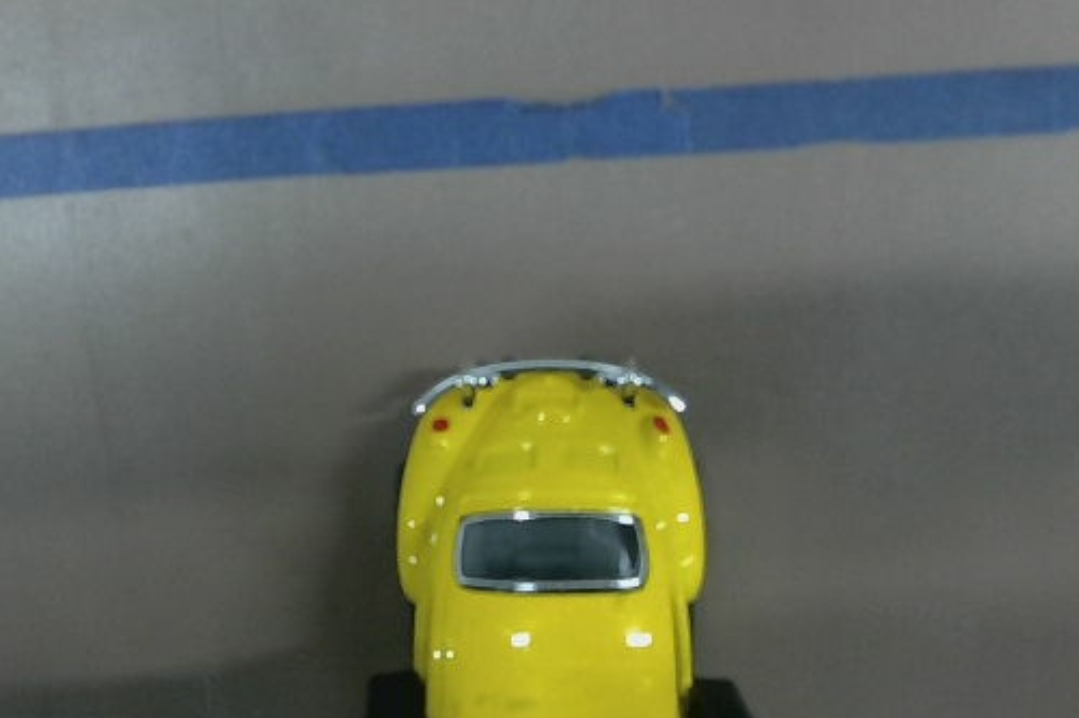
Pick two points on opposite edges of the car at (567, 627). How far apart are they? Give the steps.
True size ≈ 3.9 cm
Opposite edges: (415, 627), (689, 627)
Size in pixels = 689 - 415 = 274 px
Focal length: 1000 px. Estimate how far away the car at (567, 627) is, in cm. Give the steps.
Distance = focal length × true size / size in pixels = 1000 × 3.9 / 274 = 14.2 cm
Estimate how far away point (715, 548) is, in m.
0.171
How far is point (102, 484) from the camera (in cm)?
17.6
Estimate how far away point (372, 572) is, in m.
0.176
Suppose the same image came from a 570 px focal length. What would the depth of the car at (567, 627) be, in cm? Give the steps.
Distance = focal length × true size / size in pixels = 570 × 3.9 / 274 = 8.1 cm
